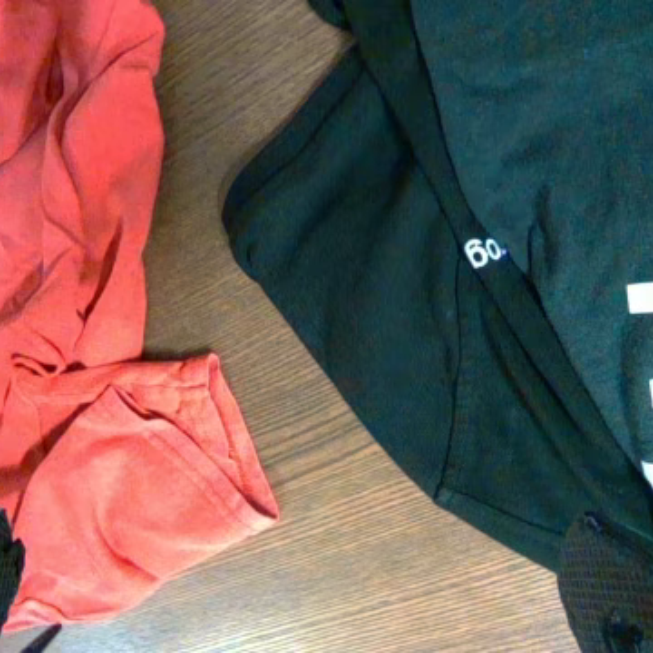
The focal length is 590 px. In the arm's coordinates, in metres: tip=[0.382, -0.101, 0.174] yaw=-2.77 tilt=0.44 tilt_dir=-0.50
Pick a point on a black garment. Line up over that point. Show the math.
Black garment: at (626, 142)
Spot straight below the gripper: (405, 370)
Error right in the picture: about 0.079 m
Error up in the picture: about 0.092 m
Picture right, in the arm's axes = (cos(yaw), sin(yaw)) = (cos(-2.77), sin(-2.77)) = (-0.932, -0.363)
Picture up, in the arm's axes = (-sin(yaw), cos(yaw)) = (0.363, -0.932)
Move = error right * picture right + error up * picture up = 0.079 * (-0.932, -0.363) + 0.092 * (0.363, -0.932) = (-0.040, -0.114) m
Goal = tip + move = (0.382, -0.101) + (-0.040, -0.114) = (0.342, -0.215) m
Length of the move = sqrt((-0.040)^2 + (-0.114)^2) = 0.121 m
Lined up already (within 0.02 m)? 0.121 >= 0.02, so no
